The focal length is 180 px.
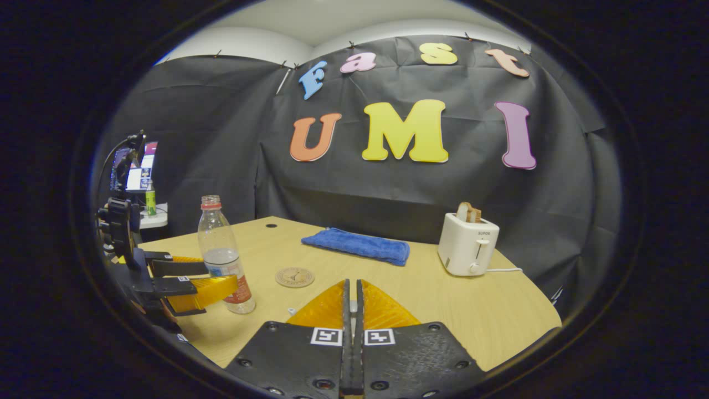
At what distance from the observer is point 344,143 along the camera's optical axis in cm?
73.8

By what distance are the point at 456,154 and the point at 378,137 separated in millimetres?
316

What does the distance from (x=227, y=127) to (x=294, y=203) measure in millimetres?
757

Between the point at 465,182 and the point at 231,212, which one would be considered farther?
the point at 231,212

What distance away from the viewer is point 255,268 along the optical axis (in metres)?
0.38

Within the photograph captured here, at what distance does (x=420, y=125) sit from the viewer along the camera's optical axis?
22.75 inches

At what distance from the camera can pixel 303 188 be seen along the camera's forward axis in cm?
81.7

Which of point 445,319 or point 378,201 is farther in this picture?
point 378,201

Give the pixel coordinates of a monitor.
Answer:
(132, 172)

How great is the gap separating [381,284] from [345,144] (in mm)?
635

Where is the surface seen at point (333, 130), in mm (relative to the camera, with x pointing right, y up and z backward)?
(-106, 393, -769)

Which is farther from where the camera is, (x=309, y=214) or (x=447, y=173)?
(x=309, y=214)

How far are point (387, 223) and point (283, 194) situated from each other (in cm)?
56.9

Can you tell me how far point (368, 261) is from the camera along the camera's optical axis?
487mm

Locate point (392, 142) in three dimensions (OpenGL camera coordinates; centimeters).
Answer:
(14.2, 26.8, -63.7)

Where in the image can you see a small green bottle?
(150, 203)

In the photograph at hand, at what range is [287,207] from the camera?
88.8cm

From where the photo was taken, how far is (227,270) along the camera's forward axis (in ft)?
0.59

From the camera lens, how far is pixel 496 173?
45.1 cm
